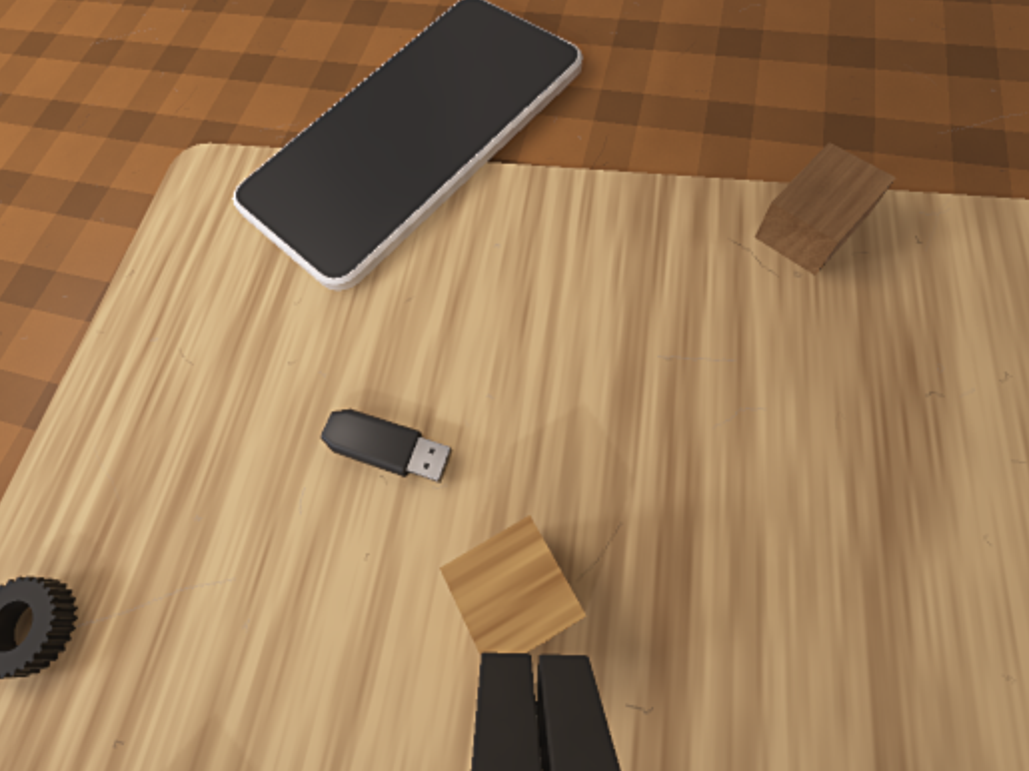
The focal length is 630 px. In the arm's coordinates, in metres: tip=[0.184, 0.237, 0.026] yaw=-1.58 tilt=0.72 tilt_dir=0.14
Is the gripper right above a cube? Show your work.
Cube: at (512, 592)
Spot straight below the gripper: (548, 659)
Offset right in the picture ≈ -0.009 m
Offset up in the picture ≈ 0.017 m
Picture right, in the arm's axes = (cos(yaw), sin(yaw)) = (cos(-1.58), sin(-1.58)) = (-0.009, -1.000)
Picture up, in the arm's axes = (-sin(yaw), cos(yaw)) = (1.000, -0.009)
Move = offset right * picture right + offset up * picture up = -0.009 * (-0.009, -1.000) + 0.017 * (1.000, -0.009) = (0.017, 0.009) m
Target = tip + move = (0.184, 0.237) + (0.017, 0.009) = (0.201, 0.246) m
Distance to move = sqrt(0.017^2 + 0.009^2) = 0.019 m
Lined up (within 0.02 m)? 0.019 < 0.02, so yes
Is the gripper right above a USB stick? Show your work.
USB stick: at (384, 444)
Spot straight below the gripper: (548, 659)
Offset right in the picture ≈ -0.055 m
Offset up in the picture ≈ 0.064 m
Picture right, in the arm's axes = (cos(yaw), sin(yaw)) = (cos(-1.58), sin(-1.58)) = (-0.009, -1.000)
Picture up, in the arm's axes = (-sin(yaw), cos(yaw)) = (1.000, -0.009)
Move = offset right * picture right + offset up * picture up = -0.055 * (-0.009, -1.000) + 0.064 * (1.000, -0.009) = (0.064, 0.054) m
Target = tip + move = (0.184, 0.237) + (0.064, 0.054) = (0.248, 0.291) m
Distance to move = sqrt(0.064^2 + 0.054^2) = 0.084 m
Lined up (within 0.02 m)? 0.084 >= 0.02, so no
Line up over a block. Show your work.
Block: at (822, 206)
Spot straight below the gripper: (548, 659)
Offset right in the picture ≈ 0.100 m
Offset up in the picture ≈ 0.142 m
Picture right, in the arm's axes = (cos(yaw), sin(yaw)) = (cos(-1.58), sin(-1.58)) = (-0.009, -1.000)
Picture up, in the arm's axes = (-sin(yaw), cos(yaw)) = (1.000, -0.009)
Move = offset right * picture right + offset up * picture up = 0.100 * (-0.009, -1.000) + 0.142 * (1.000, -0.009) = (0.141, -0.101) m
Target = tip + move = (0.184, 0.237) + (0.141, -0.101) = (0.325, 0.136) m
Distance to move = sqrt(0.141^2 + (-0.101)^2) = 0.173 m
Lined up already (within 0.02 m)? 0.173 >= 0.02, so no
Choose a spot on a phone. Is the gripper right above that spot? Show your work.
Phone: at (404, 140)
Spot straight below the gripper: (548, 659)
Offset right in the picture ≈ -0.058 m
Offset up in the picture ≈ 0.198 m
Picture right, in the arm's axes = (cos(yaw), sin(yaw)) = (cos(-1.58), sin(-1.58)) = (-0.009, -1.000)
Picture up, in the arm's axes = (-sin(yaw), cos(yaw)) = (1.000, -0.009)
Move = offset right * picture right + offset up * picture up = -0.058 * (-0.009, -1.000) + 0.198 * (1.000, -0.009) = (0.199, 0.056) m
Target = tip + move = (0.184, 0.237) + (0.199, 0.056) = (0.383, 0.293) m
Distance to move = sqrt(0.199^2 + 0.056^2) = 0.207 m
Lined up (within 0.02 m)? 0.207 >= 0.02, so no
